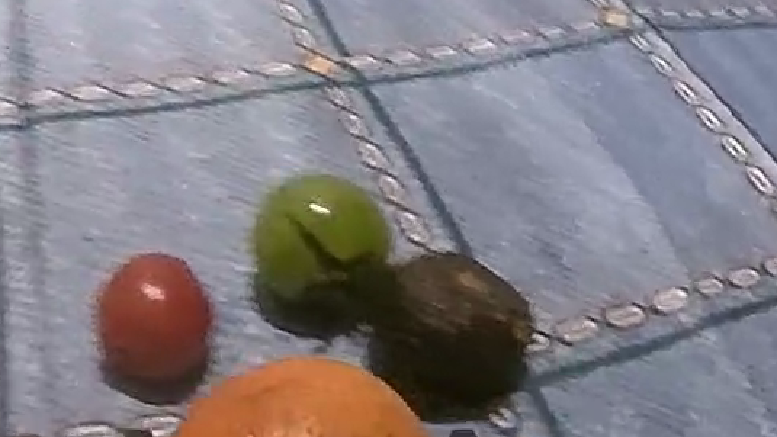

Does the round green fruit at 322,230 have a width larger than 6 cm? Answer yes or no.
no
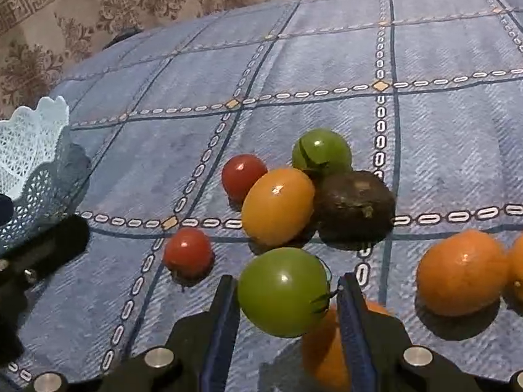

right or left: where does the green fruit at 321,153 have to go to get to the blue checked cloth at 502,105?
right
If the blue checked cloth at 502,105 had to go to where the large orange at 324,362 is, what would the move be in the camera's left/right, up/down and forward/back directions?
left 13.4 cm; down 12.0 cm; back 10.2 cm
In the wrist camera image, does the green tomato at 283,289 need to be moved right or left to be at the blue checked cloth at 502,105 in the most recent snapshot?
right
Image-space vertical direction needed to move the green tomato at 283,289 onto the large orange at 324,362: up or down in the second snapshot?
down
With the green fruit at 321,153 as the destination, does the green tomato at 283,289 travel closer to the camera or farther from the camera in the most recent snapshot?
farther
